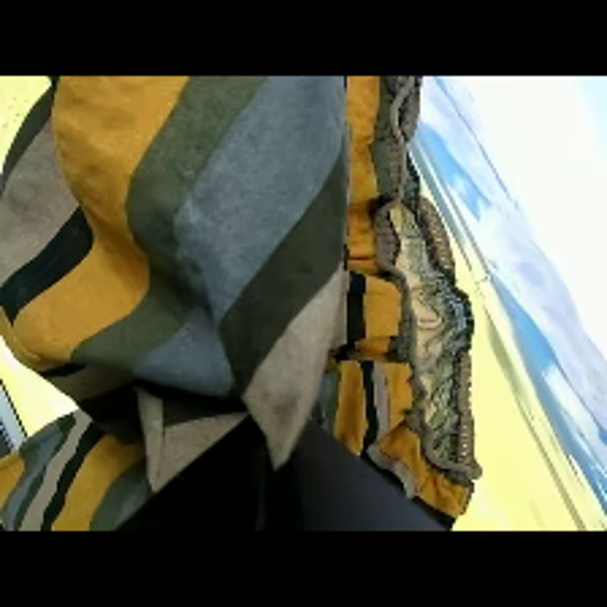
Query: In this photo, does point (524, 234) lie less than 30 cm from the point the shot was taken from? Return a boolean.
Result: False
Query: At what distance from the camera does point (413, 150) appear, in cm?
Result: About 53.7 cm
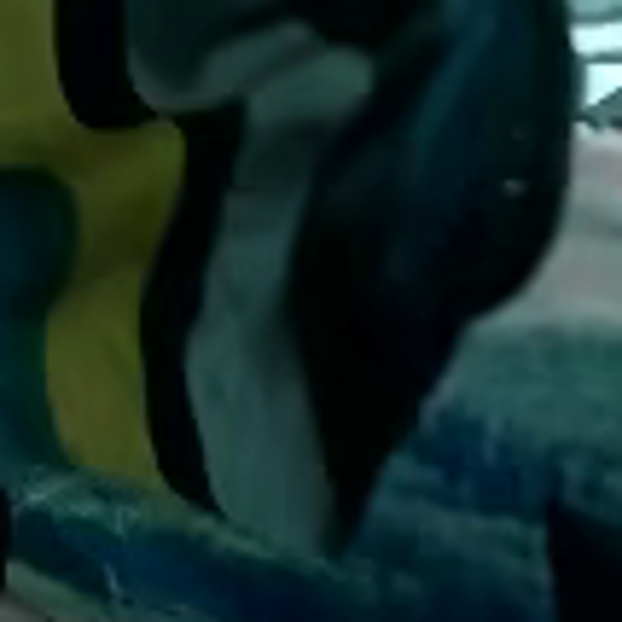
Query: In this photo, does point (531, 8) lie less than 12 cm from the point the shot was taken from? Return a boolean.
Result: False
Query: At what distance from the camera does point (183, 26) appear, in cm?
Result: About 21.4 cm
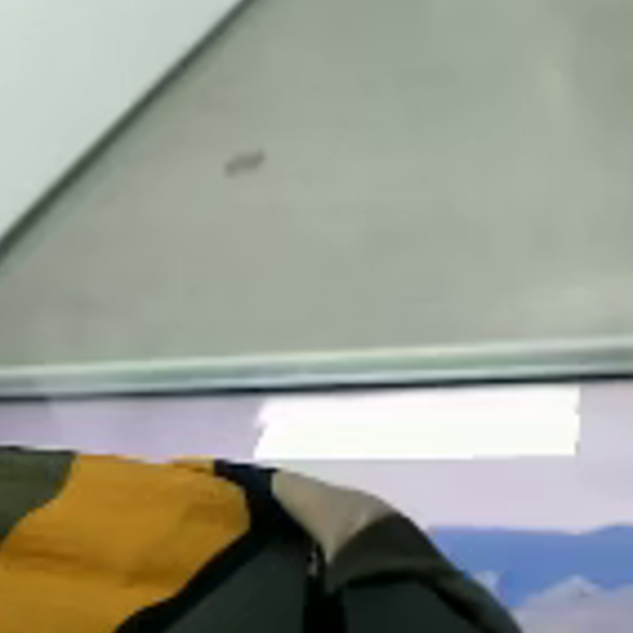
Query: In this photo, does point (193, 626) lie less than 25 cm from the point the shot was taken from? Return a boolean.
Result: True
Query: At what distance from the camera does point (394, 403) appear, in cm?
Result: About 72.6 cm
